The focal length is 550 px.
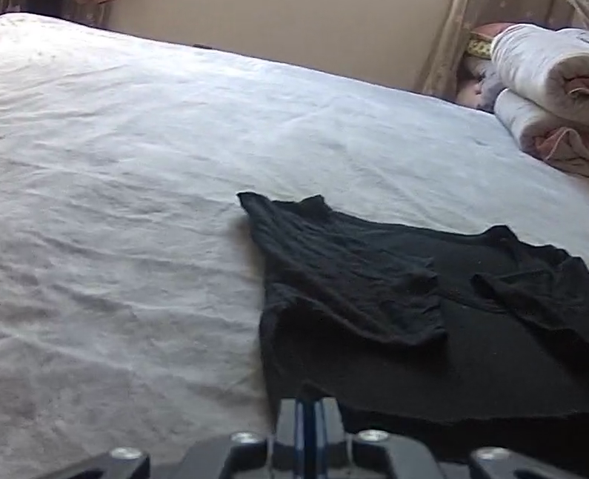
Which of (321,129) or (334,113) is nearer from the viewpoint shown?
(321,129)

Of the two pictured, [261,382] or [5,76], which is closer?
[261,382]

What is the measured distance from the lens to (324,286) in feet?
1.162

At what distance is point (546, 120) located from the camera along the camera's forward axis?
1.081 metres

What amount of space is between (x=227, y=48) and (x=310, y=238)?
2.278m

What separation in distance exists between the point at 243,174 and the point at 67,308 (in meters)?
0.301

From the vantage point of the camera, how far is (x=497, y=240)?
52.7 centimetres

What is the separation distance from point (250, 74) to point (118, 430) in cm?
109.1

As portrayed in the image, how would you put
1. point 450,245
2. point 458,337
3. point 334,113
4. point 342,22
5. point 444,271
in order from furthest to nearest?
1. point 342,22
2. point 334,113
3. point 450,245
4. point 444,271
5. point 458,337

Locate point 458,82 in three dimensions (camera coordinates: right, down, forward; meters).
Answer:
(0.733, -0.715, 2.362)

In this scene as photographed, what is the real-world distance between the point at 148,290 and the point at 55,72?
73.4 centimetres

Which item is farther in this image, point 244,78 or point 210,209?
point 244,78

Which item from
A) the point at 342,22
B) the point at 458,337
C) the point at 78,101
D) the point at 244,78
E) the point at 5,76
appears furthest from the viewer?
the point at 342,22

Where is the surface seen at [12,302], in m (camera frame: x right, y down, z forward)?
(-0.157, 0.033, 0.279)

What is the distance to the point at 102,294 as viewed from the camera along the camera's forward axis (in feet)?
1.013

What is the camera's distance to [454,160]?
2.807 ft

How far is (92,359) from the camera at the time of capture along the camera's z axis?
0.836ft

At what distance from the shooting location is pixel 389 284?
15.35 inches

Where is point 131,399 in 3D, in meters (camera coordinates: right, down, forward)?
(-0.074, 0.072, 0.237)

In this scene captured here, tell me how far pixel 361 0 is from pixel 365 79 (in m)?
0.385

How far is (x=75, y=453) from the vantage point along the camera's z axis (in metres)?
0.199

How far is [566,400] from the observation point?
0.306 metres

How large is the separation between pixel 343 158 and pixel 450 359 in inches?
16.80
